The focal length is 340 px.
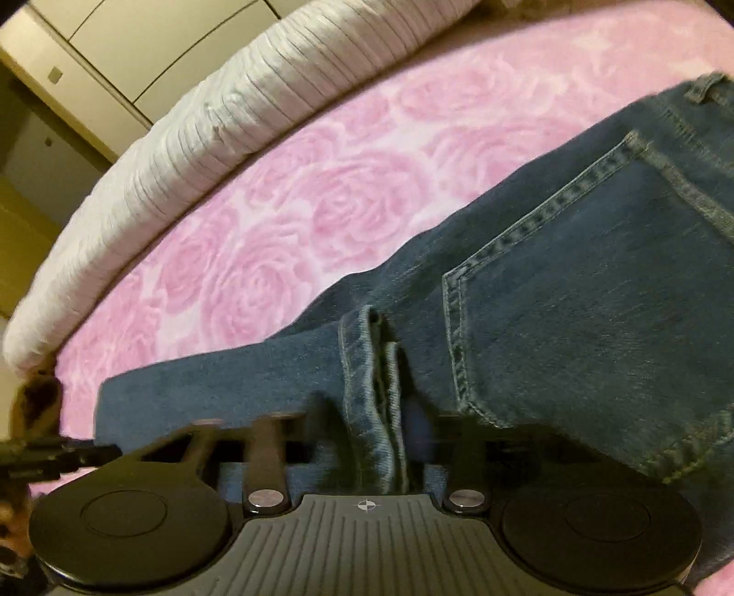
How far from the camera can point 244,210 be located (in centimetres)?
32.1

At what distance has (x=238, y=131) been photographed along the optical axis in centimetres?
36.3

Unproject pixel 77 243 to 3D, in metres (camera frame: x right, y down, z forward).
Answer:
(-0.470, -0.117, 0.424)

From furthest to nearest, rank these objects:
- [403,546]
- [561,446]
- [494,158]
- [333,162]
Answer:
[333,162] > [494,158] > [561,446] > [403,546]

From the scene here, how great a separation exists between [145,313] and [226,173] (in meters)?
0.20

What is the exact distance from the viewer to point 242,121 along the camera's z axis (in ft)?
1.17

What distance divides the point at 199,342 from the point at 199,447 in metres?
0.23

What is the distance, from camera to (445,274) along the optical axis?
15.1 cm

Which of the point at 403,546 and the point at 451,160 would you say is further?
the point at 451,160

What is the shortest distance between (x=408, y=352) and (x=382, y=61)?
1.198ft

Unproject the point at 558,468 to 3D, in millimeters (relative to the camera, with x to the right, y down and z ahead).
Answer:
(43, 33, 58)

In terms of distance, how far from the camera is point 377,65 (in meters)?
0.33

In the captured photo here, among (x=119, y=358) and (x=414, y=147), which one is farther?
(x=119, y=358)

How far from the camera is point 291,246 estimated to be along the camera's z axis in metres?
0.26

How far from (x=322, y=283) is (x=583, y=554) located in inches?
8.43

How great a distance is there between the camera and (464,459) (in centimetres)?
6.8

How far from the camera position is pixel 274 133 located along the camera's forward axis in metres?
0.37

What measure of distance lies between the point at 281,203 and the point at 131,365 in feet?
0.79

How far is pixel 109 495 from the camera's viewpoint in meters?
0.05

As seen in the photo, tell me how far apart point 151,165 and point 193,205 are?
9.2cm

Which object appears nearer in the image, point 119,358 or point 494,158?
point 494,158

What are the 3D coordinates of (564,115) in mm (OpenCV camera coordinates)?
(153, -145, 187)

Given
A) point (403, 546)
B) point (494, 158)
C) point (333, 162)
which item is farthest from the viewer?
point (333, 162)
